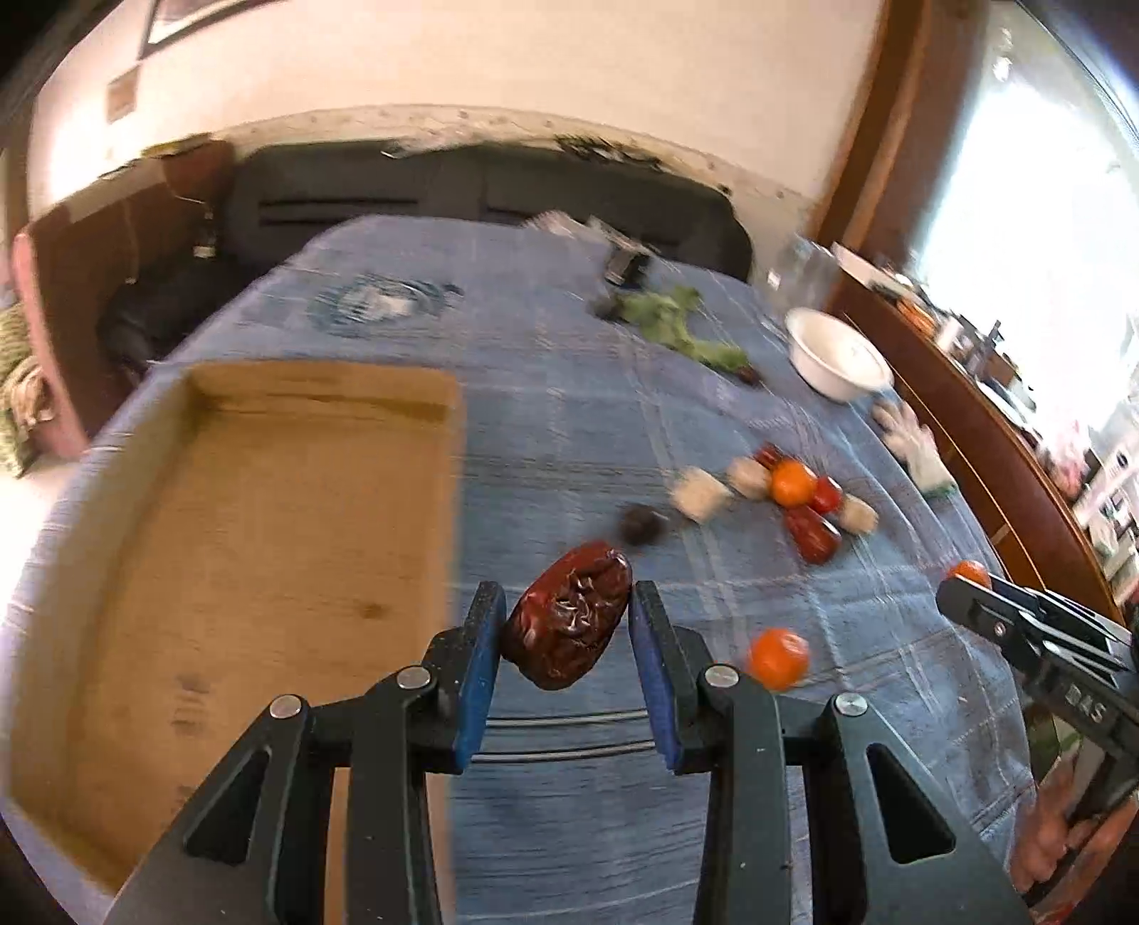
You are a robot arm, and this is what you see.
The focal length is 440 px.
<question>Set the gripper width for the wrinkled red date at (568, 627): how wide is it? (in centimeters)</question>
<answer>approx. 2.5 cm</answer>
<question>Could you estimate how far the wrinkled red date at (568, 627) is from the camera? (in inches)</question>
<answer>approx. 4.0 in</answer>
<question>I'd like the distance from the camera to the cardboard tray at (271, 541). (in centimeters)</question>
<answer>approx. 18.4 cm</answer>
